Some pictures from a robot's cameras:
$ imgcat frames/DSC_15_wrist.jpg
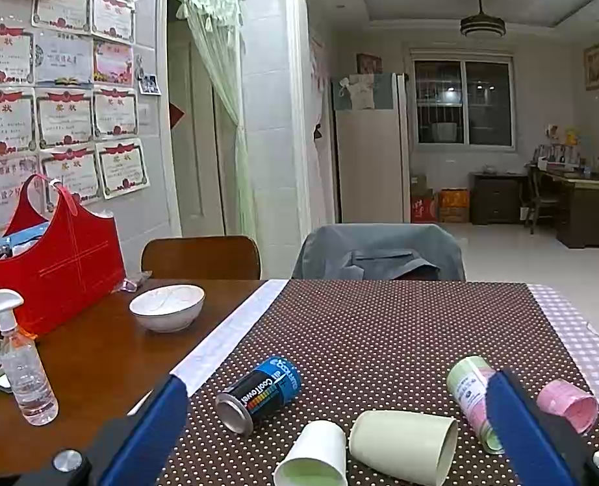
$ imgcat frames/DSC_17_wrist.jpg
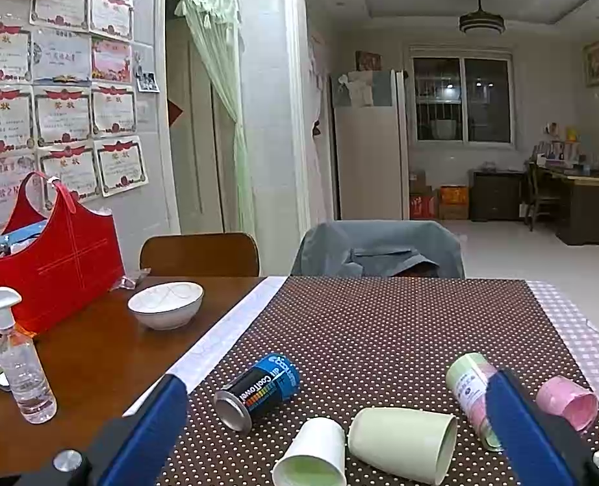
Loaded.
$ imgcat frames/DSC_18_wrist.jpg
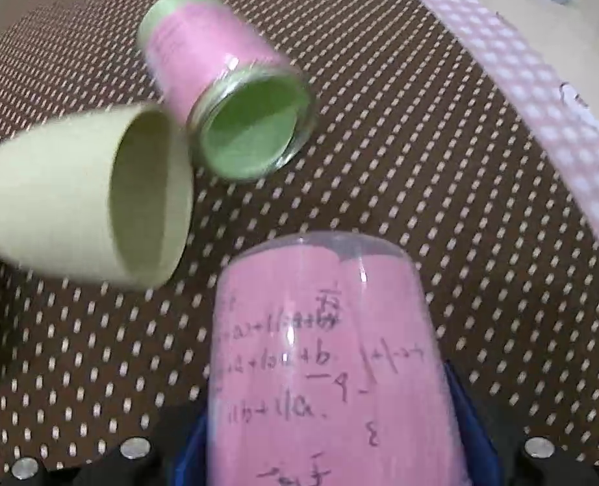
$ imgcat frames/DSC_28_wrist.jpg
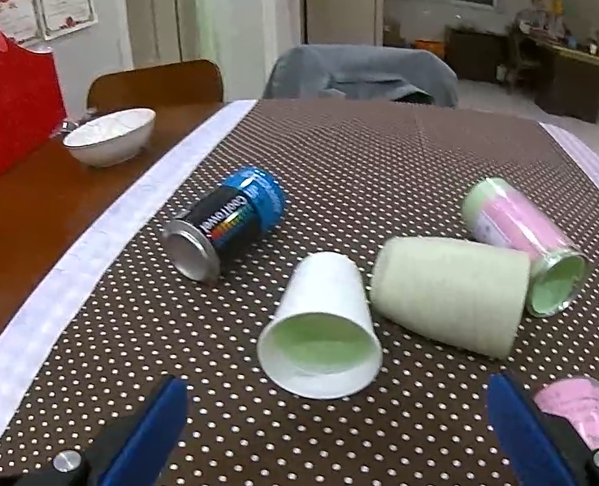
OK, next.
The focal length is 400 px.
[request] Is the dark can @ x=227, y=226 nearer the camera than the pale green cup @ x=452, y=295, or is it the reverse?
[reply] pale green cup
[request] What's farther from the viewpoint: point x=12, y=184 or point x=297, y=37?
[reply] point x=297, y=37
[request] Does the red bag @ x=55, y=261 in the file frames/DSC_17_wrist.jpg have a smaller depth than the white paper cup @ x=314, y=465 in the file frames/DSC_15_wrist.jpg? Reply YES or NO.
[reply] NO
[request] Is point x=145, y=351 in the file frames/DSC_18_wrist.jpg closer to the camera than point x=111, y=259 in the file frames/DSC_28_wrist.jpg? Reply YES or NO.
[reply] YES
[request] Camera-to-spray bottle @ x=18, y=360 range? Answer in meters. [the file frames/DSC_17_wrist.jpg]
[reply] 0.481
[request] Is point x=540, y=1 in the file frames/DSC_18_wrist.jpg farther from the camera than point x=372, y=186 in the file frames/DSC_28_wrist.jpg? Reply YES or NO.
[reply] YES
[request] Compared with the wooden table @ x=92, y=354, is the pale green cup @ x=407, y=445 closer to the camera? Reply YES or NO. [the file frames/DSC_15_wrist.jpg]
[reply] YES
